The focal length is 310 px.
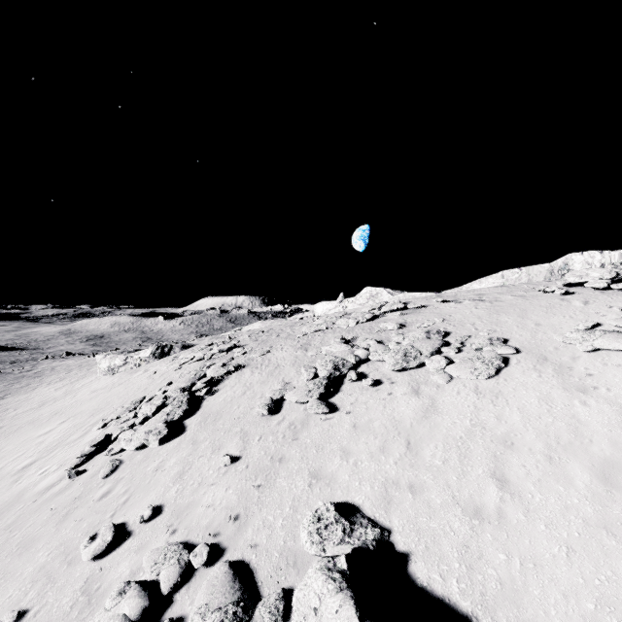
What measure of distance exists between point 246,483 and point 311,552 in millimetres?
3163

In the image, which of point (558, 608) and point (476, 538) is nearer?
point (558, 608)

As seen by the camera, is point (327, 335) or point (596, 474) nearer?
point (596, 474)

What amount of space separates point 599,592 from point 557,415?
448 cm

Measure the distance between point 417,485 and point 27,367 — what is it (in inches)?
2865

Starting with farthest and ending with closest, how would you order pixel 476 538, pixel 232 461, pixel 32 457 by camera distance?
pixel 32 457
pixel 232 461
pixel 476 538

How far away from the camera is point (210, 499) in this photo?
931cm

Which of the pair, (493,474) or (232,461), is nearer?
(493,474)

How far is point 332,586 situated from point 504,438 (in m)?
6.00

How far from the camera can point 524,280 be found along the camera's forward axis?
23875 millimetres

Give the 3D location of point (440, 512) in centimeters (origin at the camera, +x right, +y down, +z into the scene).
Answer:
(304, 472, 729)

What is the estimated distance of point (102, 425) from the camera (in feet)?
54.1

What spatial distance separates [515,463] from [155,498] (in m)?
10.6

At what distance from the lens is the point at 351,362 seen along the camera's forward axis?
572 inches

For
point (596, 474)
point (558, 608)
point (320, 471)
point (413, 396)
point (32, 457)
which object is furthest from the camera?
point (32, 457)

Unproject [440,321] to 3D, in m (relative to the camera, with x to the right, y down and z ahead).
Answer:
(6.84, 0.54, 16.41)

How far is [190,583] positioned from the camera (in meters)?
7.19

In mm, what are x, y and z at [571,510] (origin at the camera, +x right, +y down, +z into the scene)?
(5542, 4242, 6605)

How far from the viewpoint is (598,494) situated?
6.75 metres

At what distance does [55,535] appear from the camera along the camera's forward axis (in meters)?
9.62

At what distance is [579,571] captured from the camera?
224 inches

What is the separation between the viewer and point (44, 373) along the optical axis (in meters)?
47.0

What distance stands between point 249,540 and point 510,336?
12.3 meters
